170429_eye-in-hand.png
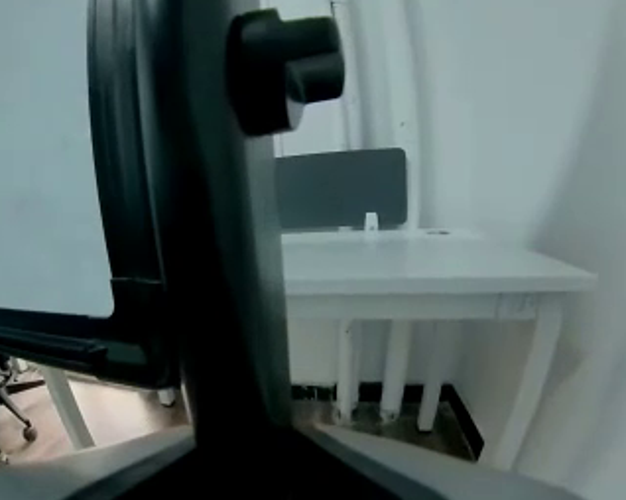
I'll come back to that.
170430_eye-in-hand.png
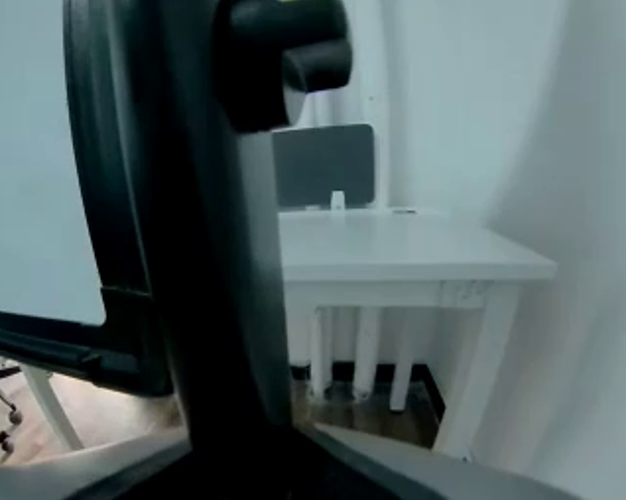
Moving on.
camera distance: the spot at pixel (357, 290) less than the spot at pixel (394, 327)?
Yes.
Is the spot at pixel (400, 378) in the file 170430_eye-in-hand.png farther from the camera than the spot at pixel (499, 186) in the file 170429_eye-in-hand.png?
Yes.
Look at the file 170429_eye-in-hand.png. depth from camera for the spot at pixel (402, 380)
Roughly 1276 mm.
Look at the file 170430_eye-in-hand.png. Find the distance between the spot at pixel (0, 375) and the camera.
Roughly 1183 mm.
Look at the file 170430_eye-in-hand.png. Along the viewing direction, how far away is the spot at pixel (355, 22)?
Roughly 961 mm.
